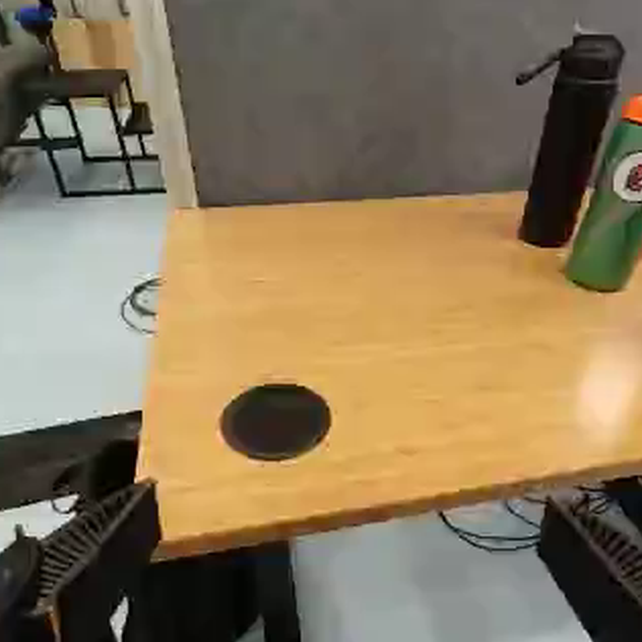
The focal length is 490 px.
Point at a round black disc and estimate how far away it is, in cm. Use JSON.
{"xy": [273, 419], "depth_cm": 41.4}
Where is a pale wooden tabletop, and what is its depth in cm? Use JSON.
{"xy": [391, 332], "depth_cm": 52.7}
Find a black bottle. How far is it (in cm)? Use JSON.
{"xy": [571, 149], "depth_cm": 61.8}
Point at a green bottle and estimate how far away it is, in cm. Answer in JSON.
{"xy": [618, 210], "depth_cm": 54.6}
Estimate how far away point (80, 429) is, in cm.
136.1
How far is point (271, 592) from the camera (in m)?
0.807
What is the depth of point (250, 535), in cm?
34.1
